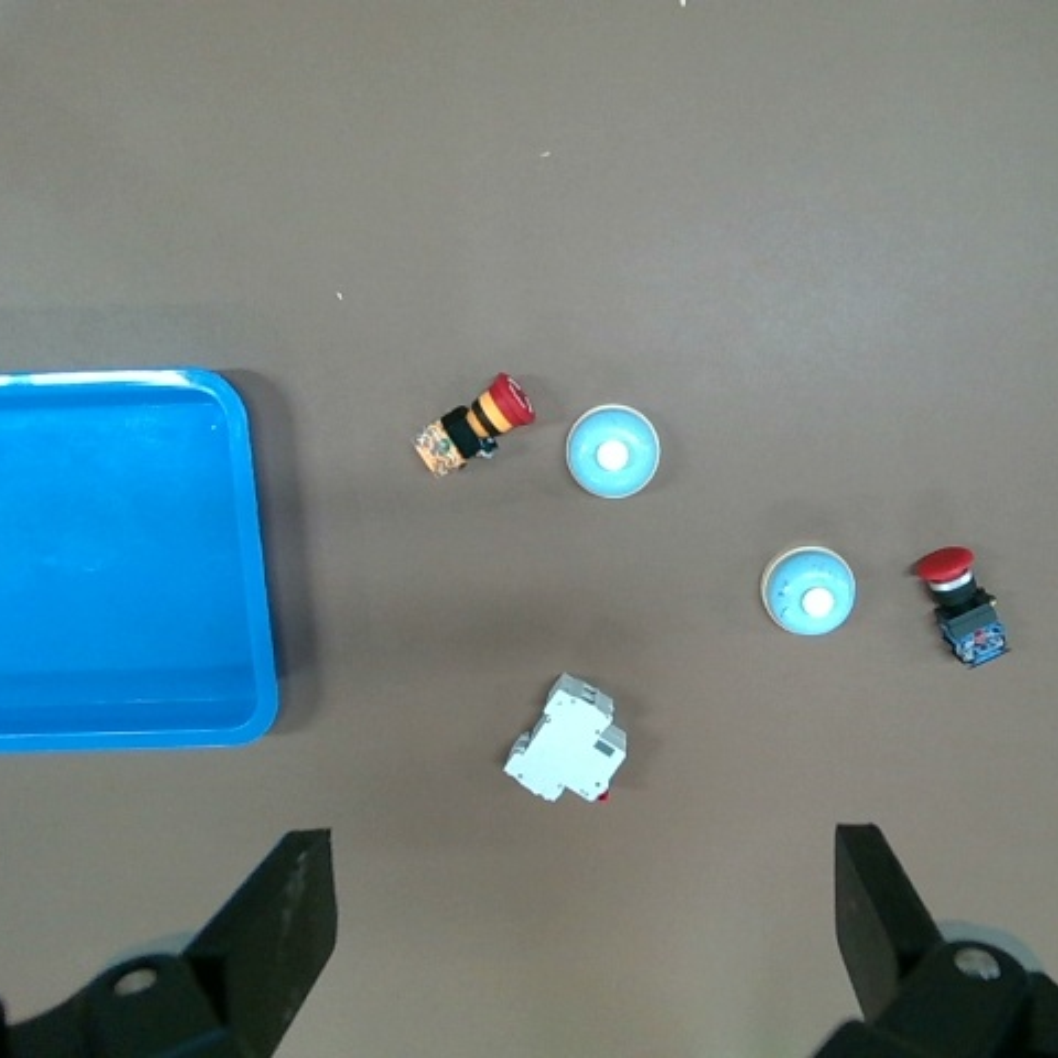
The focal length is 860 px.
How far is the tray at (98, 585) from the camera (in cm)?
59.9
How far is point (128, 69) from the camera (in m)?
0.55
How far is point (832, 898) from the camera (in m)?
0.65
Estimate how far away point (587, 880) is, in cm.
64.7
